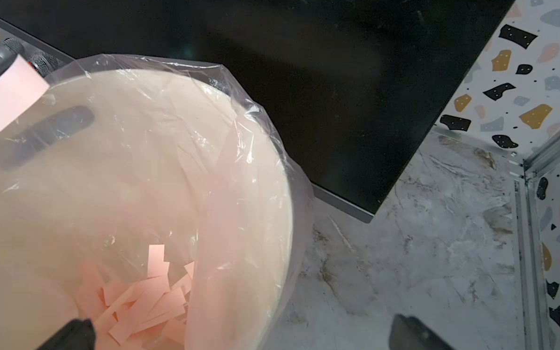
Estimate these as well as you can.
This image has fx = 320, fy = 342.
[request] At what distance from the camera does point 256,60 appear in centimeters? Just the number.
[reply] 28.7
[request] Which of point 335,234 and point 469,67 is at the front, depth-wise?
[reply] point 469,67
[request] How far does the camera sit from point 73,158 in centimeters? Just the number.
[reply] 28.4
